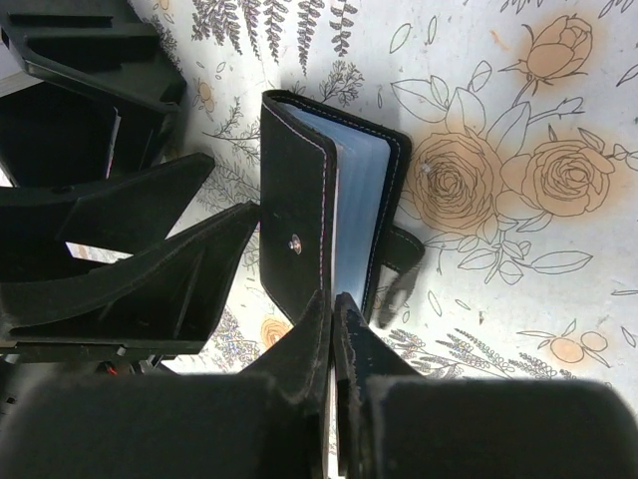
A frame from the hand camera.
How much distance separates the camera from the spot at pixel <226, 246>? Use centimeters.
21cm.
Which has more distance from the camera: the spot at pixel <384, 233> or the spot at pixel <560, 164>?
The spot at pixel <384, 233>.
Of the spot at pixel <86, 92> and the spot at pixel <108, 449>, which has the smaller depth?
Should be the spot at pixel <108, 449>.
What depth does the camera see the spot at pixel <372, 187> at? Use centimeters.
The depth is 17cm.
